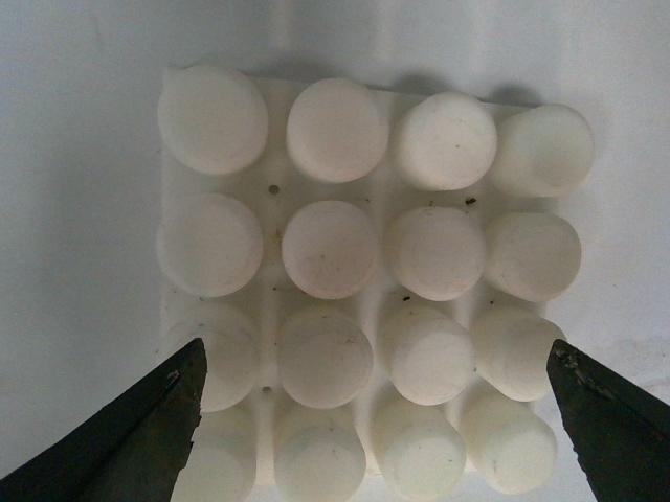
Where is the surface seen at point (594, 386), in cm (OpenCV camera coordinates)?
(5.2, 2.6, 8.3)

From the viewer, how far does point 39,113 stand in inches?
4.65

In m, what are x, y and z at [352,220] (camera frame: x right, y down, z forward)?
(0.005, -0.010, 0.115)

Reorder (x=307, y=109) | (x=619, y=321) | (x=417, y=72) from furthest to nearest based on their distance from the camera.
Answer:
1. (x=619, y=321)
2. (x=417, y=72)
3. (x=307, y=109)

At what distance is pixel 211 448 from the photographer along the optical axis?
4.56 inches

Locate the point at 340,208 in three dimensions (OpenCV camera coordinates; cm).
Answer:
(0.1, -1.3, 11.6)

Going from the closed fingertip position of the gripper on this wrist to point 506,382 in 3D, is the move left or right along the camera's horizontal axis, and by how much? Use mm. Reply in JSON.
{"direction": "right", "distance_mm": 44}

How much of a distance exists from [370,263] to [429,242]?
0.061ft

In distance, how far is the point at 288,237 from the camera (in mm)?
114

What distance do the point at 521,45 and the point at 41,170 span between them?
0.16 meters

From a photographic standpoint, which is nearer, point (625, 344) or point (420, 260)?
point (420, 260)

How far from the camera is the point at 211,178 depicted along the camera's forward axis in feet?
0.40

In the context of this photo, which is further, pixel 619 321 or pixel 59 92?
pixel 619 321

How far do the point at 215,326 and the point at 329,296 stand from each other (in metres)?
0.03

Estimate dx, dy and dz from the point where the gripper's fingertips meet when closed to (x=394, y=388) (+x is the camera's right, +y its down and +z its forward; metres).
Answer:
(0.012, 0.022, 0.038)

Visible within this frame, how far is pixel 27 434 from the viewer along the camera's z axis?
0.417ft

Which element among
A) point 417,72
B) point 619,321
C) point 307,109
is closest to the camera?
point 307,109

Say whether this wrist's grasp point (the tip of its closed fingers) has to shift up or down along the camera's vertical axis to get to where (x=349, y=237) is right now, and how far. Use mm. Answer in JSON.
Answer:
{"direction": "up", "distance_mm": 27}

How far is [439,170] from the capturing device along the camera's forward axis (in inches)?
4.61

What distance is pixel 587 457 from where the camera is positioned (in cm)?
8.6

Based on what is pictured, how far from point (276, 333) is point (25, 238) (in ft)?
0.26

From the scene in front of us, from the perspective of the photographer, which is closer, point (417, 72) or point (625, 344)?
point (417, 72)

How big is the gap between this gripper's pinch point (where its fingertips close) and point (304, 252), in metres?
0.03

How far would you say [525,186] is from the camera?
0.13 metres

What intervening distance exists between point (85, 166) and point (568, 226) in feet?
0.48

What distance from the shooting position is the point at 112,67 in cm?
12.0
